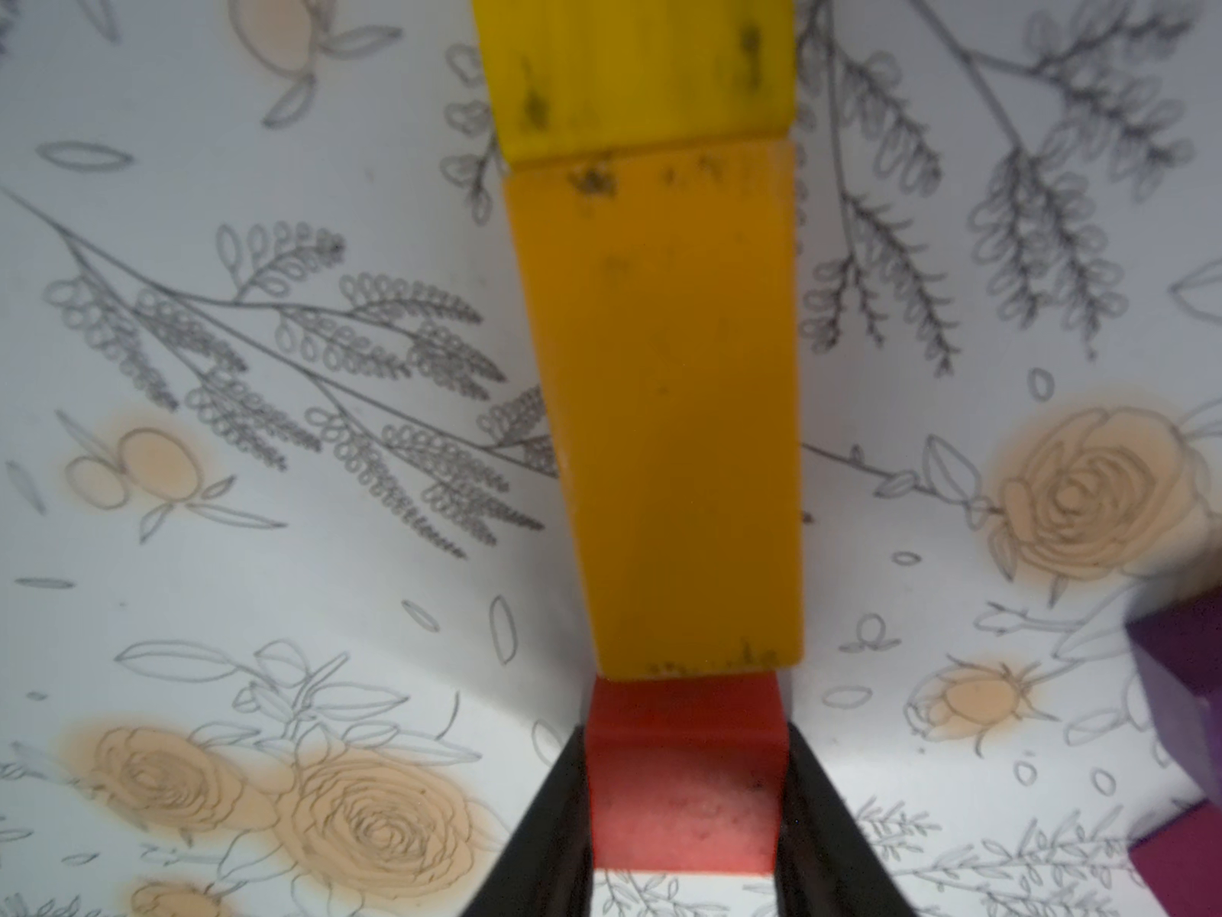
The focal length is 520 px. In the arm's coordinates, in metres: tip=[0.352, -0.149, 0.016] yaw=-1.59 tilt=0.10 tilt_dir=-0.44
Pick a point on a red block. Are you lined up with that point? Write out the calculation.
Red block: at (682, 795)
Spot straight below the gripper: (678, 748)
Gap right in the picture ~ 0.000 m
Gap up in the picture ~ 0.007 m, after correcting for the viewing angle (in raw pixels, the point is below the landing spot)
Picture right, in the arm's axes = (cos(yaw), sin(yaw)) = (cos(-1.59), sin(-1.59)) = (-0.019, -1.000)
Picture up, in the arm's axes = (-sin(yaw), cos(yaw)) = (1.000, -0.019)
Move = gap right * picture right + gap up * picture up = 0.000 * (-0.019, -1.000) + 0.007 * (1.000, -0.019) = (0.007, 0.000) m
Target = tip + move = (0.352, -0.149) + (0.007, 0.000) = (0.359, -0.149) m
Distance to move = sqrt(0.007**2 + 0.000**2) = 0.007 m
Lined up (within 0.02 m)? 0.007 < 0.02, so yes
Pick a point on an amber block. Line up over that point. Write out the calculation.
Amber block: at (675, 414)
Spot straight below the gripper: (678, 748)
Gap right in the picture ~ 0.000 m
Gap up in the picture ~ 0.065 m
Picture right, in the arm's axes = (cos(yaw), sin(yaw)) = (cos(-1.59), sin(-1.59)) = (-0.019, -1.000)
Picture up, in the arm's axes = (-sin(yaw), cos(yaw)) = (1.000, -0.019)
Move = gap right * picture right + gap up * picture up = 0.000 * (-0.019, -1.000) + 0.065 * (1.000, -0.019) = (0.065, -0.001) m
Target = tip + move = (0.352, -0.149) + (0.065, -0.001) = (0.417, -0.150) m
Distance to move = sqrt(0.065**2 + (-0.001)**2) = 0.065 m
Lined up before moving (within 0.02 m)? 0.065 >= 0.02, so no
